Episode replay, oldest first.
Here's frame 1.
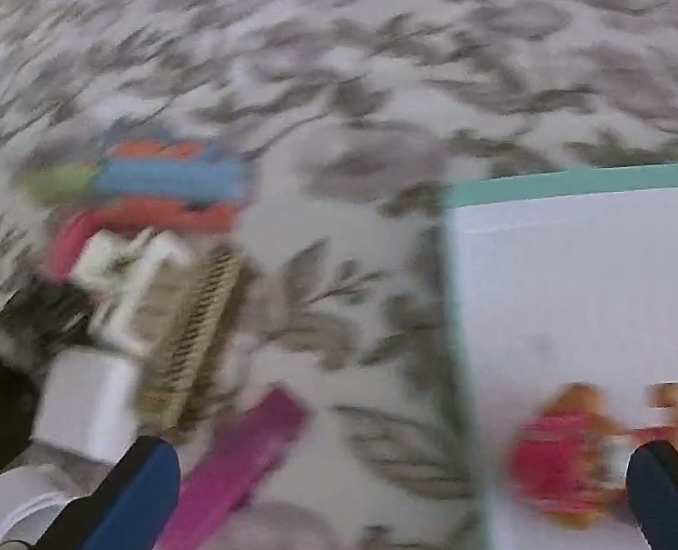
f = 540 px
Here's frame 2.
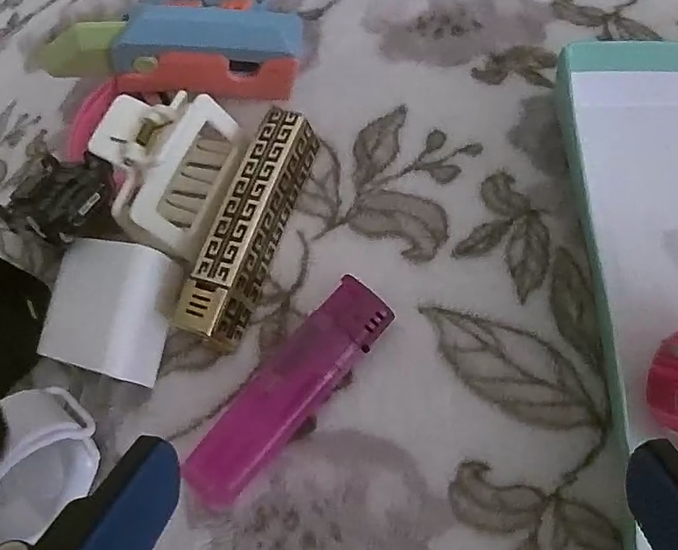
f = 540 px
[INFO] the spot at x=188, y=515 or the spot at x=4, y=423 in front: The spot at x=4, y=423.
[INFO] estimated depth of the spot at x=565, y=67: 148 millimetres.
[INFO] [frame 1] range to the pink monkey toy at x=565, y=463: 142 millimetres.
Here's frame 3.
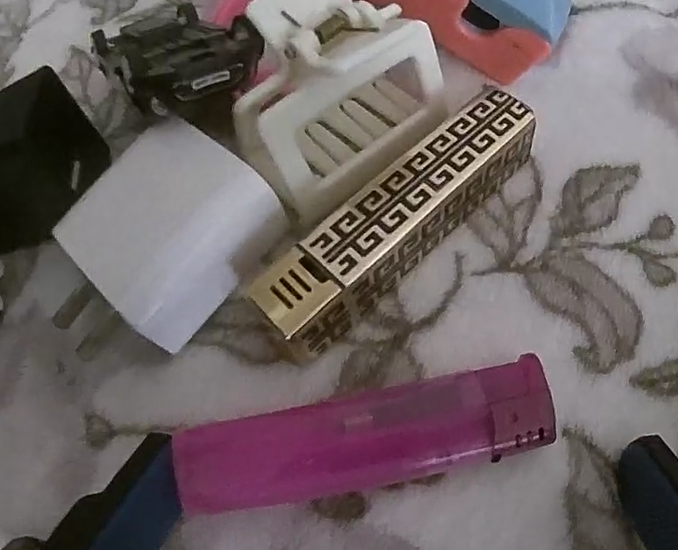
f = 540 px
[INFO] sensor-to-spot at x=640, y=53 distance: 151 millimetres.
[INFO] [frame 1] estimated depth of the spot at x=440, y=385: 202 millimetres.
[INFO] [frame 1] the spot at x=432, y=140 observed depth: 267 millimetres.
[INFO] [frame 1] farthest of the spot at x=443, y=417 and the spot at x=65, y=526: The spot at x=443, y=417.
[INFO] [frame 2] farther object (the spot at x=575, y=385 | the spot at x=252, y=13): The spot at x=252, y=13.
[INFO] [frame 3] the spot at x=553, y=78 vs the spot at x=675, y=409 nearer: The spot at x=675, y=409.
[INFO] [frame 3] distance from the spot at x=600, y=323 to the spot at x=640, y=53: 103 millimetres.
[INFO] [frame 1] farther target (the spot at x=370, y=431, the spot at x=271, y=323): The spot at x=271, y=323.
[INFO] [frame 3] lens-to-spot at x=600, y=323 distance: 117 millimetres.
